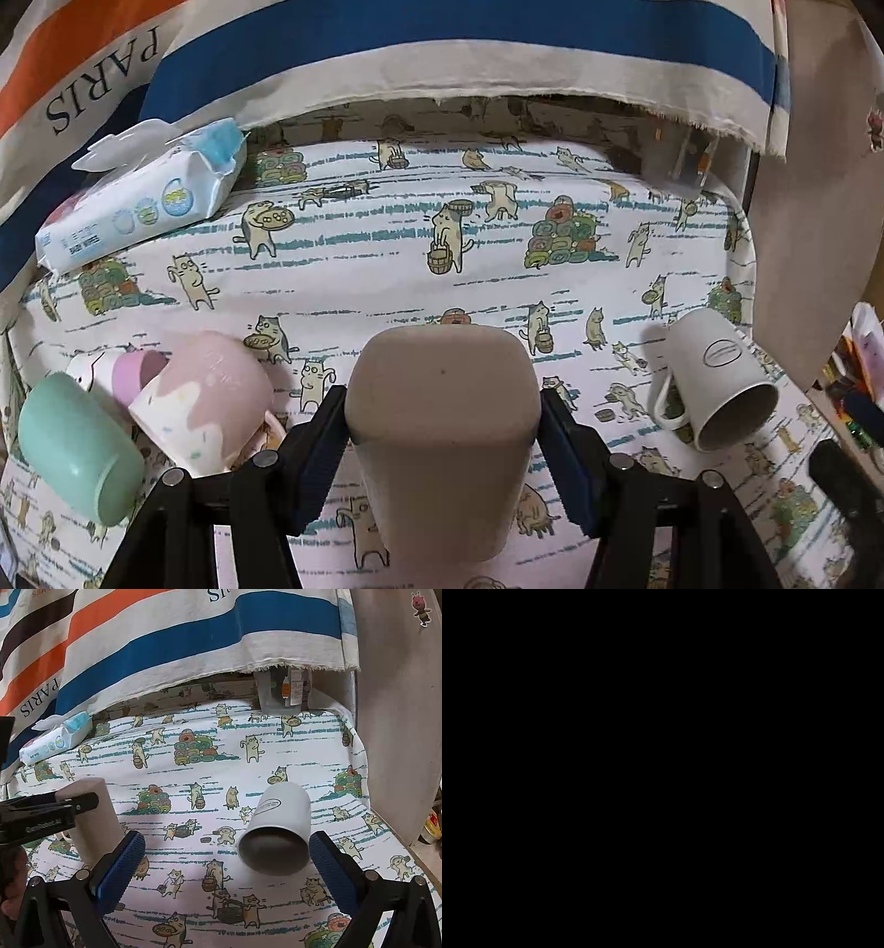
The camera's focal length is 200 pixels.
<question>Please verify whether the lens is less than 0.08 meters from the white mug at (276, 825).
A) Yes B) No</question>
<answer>B</answer>
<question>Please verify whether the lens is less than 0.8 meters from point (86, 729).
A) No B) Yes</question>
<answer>B</answer>
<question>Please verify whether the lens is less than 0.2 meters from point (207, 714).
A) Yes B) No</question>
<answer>B</answer>
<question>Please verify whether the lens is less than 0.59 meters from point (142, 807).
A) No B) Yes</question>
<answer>B</answer>
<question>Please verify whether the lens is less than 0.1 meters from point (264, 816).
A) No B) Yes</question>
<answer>A</answer>
